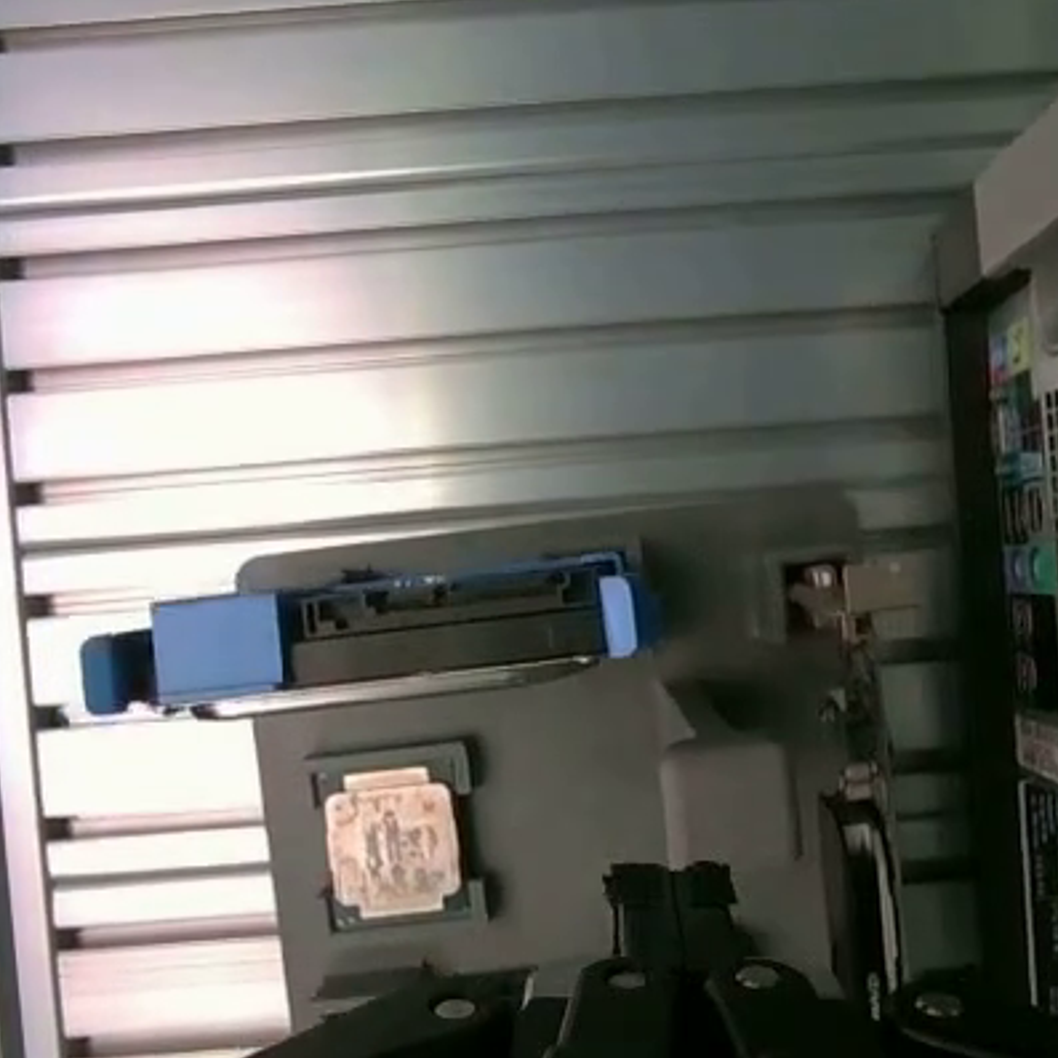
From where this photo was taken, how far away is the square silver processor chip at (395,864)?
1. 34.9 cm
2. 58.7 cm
1

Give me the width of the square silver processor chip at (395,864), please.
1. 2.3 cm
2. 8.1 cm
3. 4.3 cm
3

